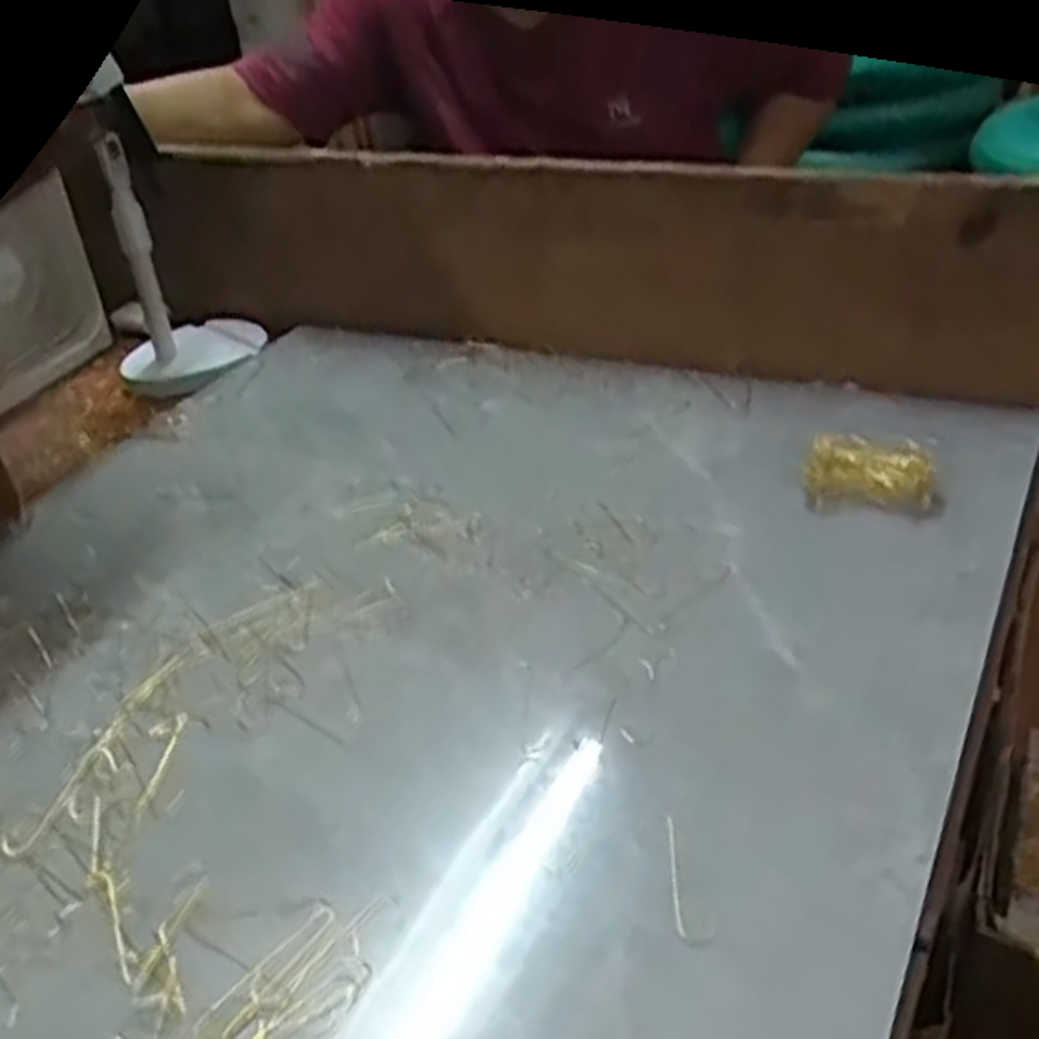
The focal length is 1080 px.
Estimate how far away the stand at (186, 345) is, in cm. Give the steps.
Edge pixels: (96, 143), (256, 356)
Physical size ~ 22.2 cm
Apparent size = sqrt((256 - 96)**2 + (356 - 143)**2) = 266 px
Distance from the camera = focal length * physical size / apparent size = 1080 * 22.2 / 266 = 90.1 cm
